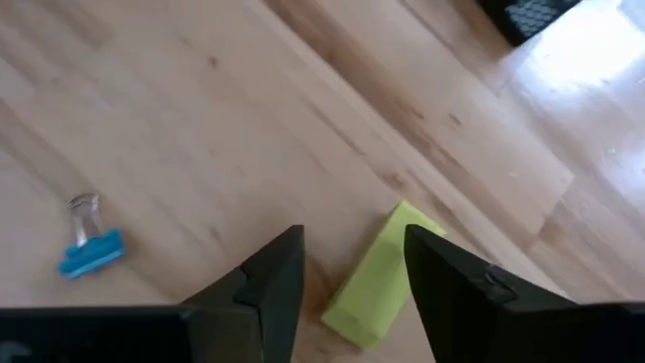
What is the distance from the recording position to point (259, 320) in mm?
57

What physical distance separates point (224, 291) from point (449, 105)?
111 mm

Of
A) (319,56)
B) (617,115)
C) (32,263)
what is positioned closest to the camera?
(32,263)

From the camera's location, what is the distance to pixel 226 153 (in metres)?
0.112

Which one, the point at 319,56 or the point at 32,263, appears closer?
the point at 32,263

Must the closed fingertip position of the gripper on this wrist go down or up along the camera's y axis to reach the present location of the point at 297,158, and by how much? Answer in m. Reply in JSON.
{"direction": "up", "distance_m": 0.027}

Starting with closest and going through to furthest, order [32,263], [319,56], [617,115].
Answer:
[32,263] → [319,56] → [617,115]

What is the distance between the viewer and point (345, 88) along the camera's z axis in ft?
0.407

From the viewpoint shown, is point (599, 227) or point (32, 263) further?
point (599, 227)

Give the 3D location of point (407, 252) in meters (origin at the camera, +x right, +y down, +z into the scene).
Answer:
(0.025, 0.022, 0.102)

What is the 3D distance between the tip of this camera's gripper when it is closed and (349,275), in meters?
0.015

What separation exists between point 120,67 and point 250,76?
4.3 cm

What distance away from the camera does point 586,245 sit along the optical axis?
0.134 meters

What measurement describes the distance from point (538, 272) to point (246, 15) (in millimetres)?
151

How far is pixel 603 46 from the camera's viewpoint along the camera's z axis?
0.153m

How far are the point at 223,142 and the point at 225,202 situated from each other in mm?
21

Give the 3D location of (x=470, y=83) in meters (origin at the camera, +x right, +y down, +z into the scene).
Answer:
(0.059, -0.041, 0.136)

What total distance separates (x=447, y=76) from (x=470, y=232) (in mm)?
64

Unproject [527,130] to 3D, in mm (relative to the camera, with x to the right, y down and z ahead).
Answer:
(85, -22, 137)

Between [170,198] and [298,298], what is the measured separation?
0.053 m

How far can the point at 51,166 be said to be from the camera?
10.1 cm

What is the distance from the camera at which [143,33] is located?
0.369 feet

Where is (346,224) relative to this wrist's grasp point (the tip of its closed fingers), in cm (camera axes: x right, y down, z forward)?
(-0.4, -0.4, 0.7)

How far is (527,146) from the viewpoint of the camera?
0.136m

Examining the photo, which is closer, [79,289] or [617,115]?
[79,289]

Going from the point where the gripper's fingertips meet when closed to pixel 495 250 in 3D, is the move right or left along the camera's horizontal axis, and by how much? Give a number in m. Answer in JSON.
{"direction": "right", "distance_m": 0.054}

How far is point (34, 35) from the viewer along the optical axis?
0.106 meters
